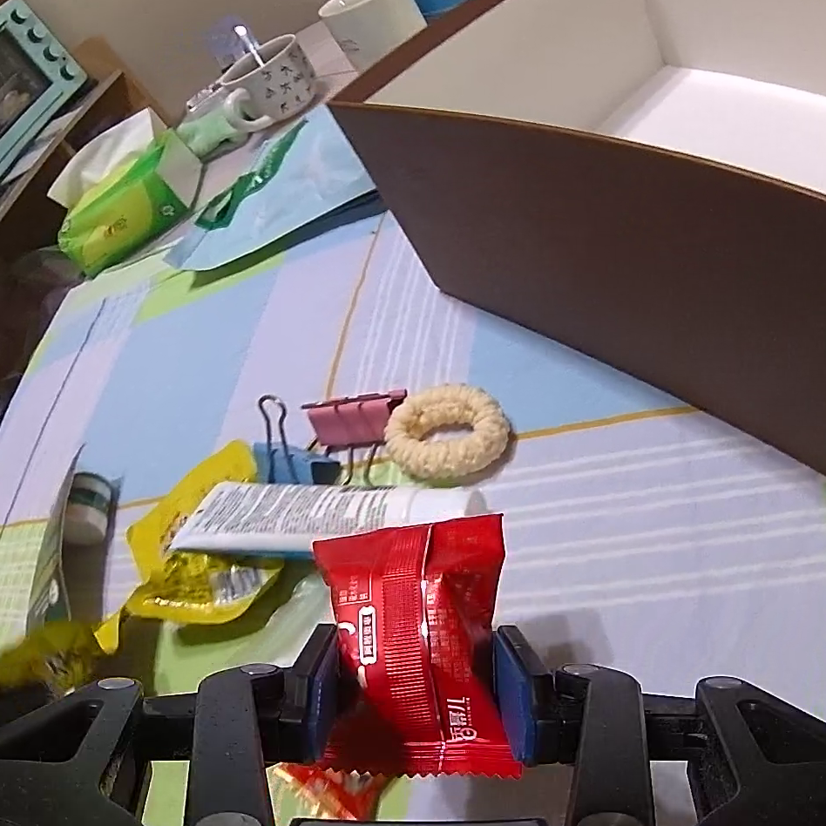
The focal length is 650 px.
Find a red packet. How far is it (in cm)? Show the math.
Pixel: (412, 592)
Edges: (402, 527), (422, 774)
Apparent span = √((422 − 402)² + (774 − 527)²) = 248 px
True span ≈ 5.4 cm
Depth = focal length × true span / apparent span = 650 × 5.4 / 248 = 14.2 cm
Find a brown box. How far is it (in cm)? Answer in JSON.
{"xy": [751, 206], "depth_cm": 13.1}
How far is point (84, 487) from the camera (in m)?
0.344
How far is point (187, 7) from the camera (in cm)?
102.6
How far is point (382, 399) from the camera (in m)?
0.284
